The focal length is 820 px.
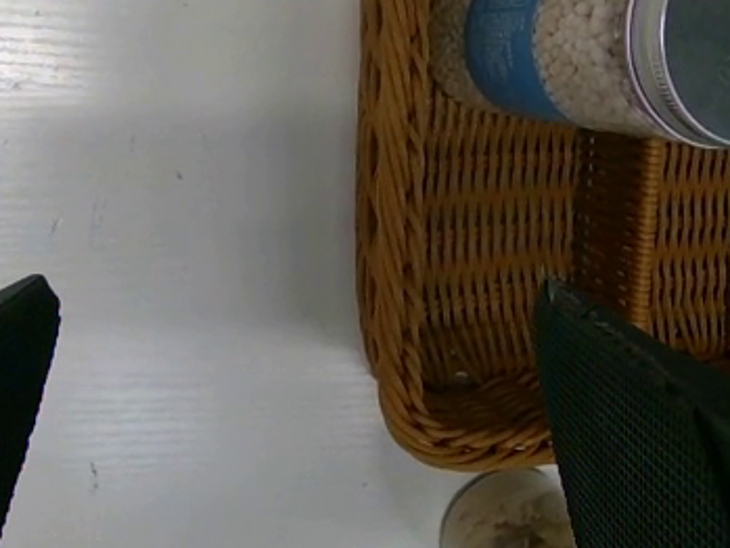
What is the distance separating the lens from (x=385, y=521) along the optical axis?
38.2 centimetres

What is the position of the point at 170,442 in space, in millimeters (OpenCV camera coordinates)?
(-81, 69, 343)

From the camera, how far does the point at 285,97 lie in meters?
0.320

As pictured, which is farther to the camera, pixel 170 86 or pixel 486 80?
pixel 170 86

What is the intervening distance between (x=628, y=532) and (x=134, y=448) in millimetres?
268

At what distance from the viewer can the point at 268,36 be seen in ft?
1.024

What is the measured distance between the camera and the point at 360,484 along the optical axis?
374 mm

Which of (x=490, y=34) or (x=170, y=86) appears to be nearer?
(x=490, y=34)

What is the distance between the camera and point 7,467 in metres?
0.126

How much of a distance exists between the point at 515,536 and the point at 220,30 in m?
0.237

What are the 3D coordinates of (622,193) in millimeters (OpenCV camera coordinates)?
(101, -32, 327)

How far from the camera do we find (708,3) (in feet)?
0.615

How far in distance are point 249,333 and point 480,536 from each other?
5.25 inches

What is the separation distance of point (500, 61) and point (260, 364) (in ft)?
0.528

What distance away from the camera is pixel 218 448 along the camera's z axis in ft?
1.147

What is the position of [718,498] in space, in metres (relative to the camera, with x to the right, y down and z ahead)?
(0.033, 0.021, 0.081)

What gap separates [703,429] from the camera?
0.085 metres

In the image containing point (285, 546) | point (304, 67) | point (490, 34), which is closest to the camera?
point (490, 34)

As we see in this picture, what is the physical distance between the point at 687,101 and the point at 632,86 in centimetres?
1.5

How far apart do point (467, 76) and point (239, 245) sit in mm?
112

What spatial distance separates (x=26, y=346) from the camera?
0.437 ft

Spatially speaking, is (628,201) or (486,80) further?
(628,201)

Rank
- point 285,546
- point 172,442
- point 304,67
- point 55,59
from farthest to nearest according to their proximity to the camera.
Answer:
point 285,546, point 172,442, point 304,67, point 55,59
